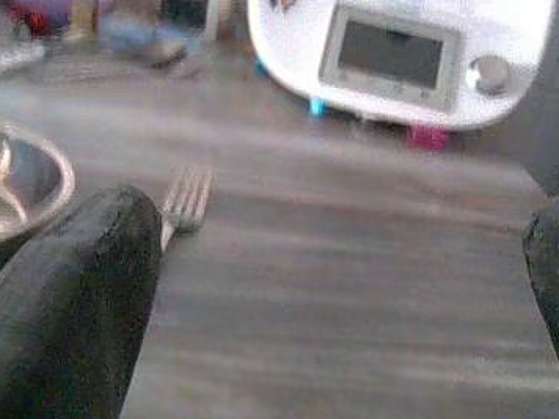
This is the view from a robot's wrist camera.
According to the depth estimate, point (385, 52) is 21.6 inches from the camera.
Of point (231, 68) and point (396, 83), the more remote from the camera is point (231, 68).
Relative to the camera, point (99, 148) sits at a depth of 15.6 inches.
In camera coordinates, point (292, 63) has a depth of 21.4 inches.
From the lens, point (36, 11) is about 24.4 inches away.
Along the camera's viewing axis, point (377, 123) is 22.4 inches out.
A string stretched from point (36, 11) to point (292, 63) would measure 10.7 inches.
